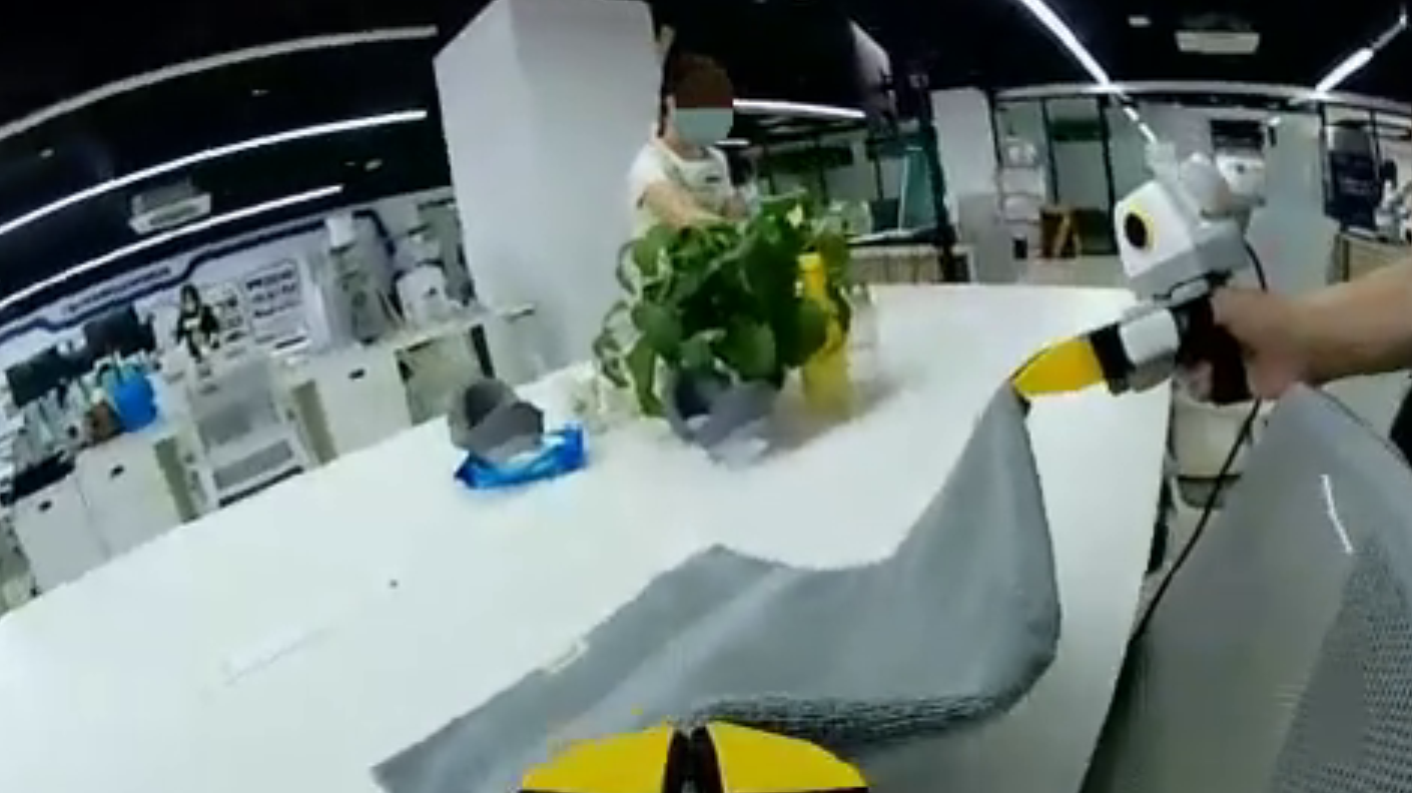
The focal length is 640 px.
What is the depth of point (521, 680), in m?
0.397
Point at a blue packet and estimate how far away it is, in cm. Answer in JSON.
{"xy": [563, 449], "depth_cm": 80.0}
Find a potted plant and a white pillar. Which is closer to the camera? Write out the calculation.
Potted plant: pixel (716, 319), depth: about 80.3 cm
White pillar: pixel (548, 82), depth: about 316.3 cm
Comparison: 80.3 < 316.3
Closer to the camera: potted plant
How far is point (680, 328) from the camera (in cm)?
81.2
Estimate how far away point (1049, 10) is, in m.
3.629
